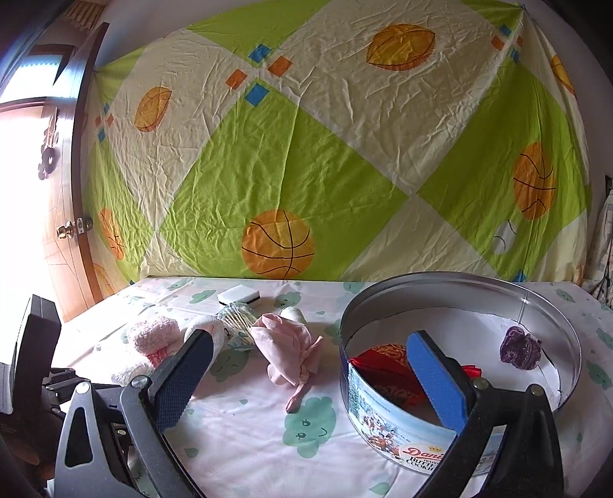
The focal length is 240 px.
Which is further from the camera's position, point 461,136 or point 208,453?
point 461,136

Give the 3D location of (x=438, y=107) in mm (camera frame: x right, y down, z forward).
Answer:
(222, -267, 292)

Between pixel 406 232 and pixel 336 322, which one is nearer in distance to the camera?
pixel 336 322

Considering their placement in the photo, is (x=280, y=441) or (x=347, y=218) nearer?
(x=280, y=441)

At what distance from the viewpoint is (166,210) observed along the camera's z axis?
46.3 centimetres

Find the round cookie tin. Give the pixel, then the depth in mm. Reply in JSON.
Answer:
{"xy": [421, 440], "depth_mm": 98}

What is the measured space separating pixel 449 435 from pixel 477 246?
1.330 feet

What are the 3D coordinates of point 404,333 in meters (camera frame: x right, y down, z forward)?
(0.121, 0.089, 0.275)

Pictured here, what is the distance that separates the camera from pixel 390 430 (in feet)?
0.385

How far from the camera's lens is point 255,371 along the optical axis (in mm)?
240

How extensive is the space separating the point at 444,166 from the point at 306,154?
0.239m

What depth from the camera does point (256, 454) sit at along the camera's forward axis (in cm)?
14.0

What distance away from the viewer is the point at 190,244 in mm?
481

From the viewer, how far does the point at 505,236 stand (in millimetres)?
344

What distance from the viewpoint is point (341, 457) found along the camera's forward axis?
13.5 centimetres

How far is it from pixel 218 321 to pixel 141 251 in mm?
460

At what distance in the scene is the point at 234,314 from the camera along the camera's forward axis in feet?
1.043

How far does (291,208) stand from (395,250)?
0.206 metres
